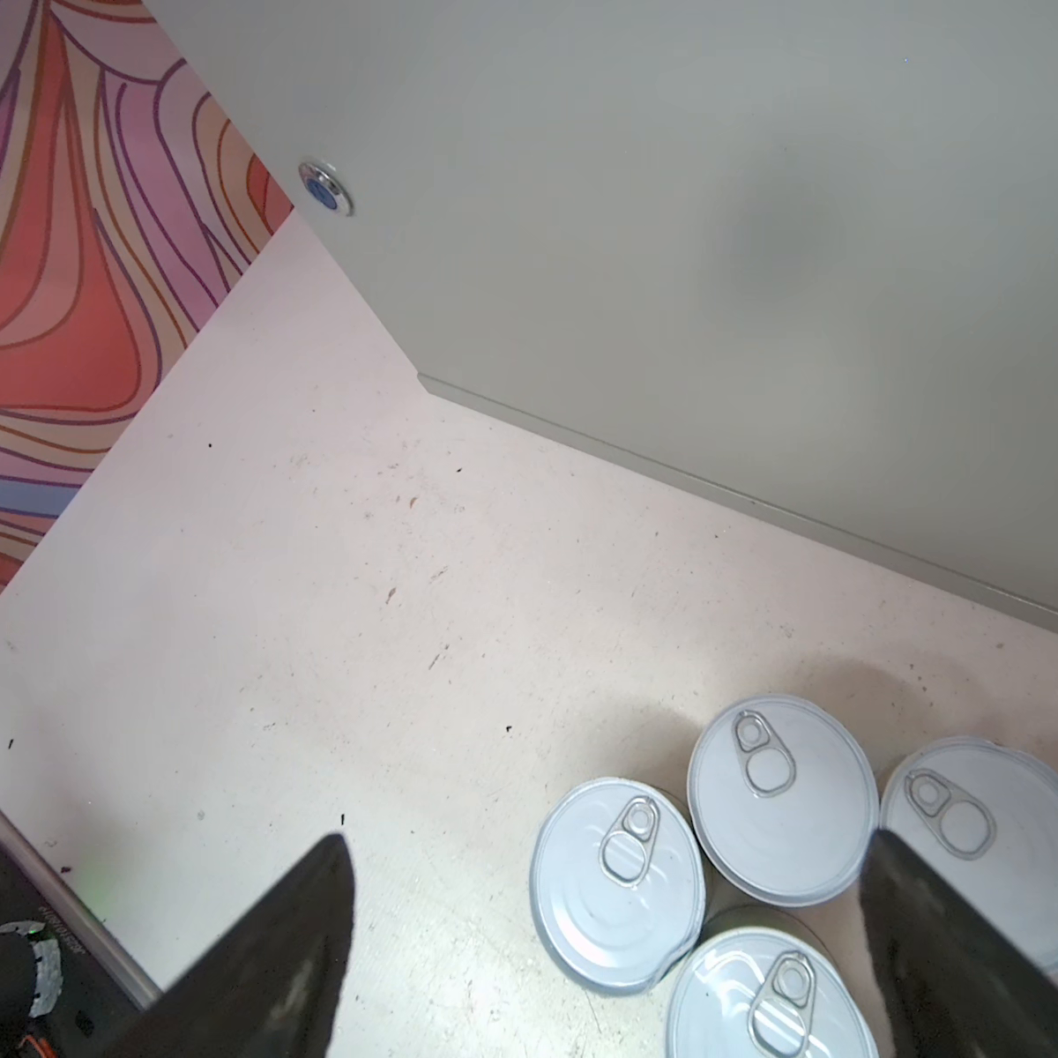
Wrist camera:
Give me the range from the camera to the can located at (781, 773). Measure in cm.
24.6
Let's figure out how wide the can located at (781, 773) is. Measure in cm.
7.3
